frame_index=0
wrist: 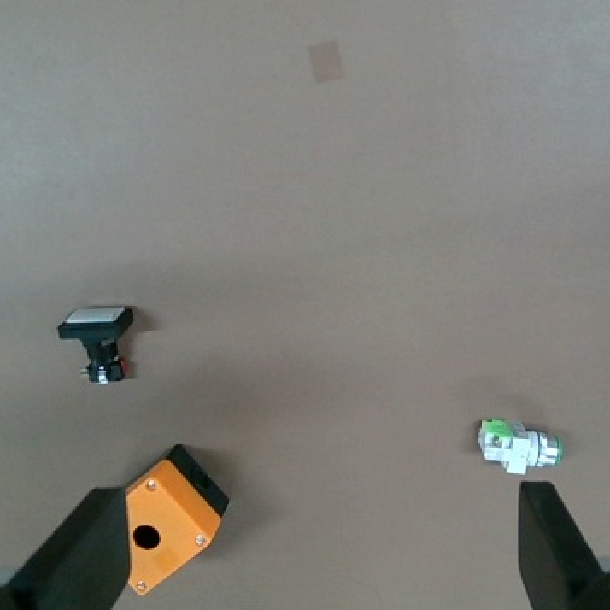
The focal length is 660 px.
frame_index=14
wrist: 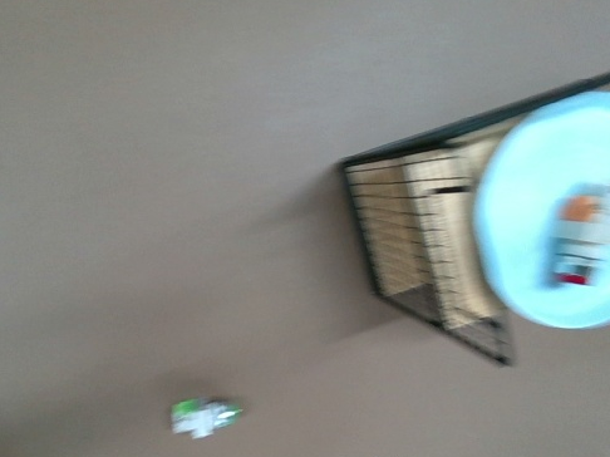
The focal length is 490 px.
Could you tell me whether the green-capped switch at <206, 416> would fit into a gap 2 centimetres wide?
No.
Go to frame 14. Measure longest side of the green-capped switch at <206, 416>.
7.2 centimetres.
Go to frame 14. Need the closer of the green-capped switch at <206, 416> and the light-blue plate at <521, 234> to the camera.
The light-blue plate.
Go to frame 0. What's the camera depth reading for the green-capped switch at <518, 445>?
52.9 centimetres.
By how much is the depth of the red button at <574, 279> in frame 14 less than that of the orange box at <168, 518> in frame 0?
12.0 centimetres.
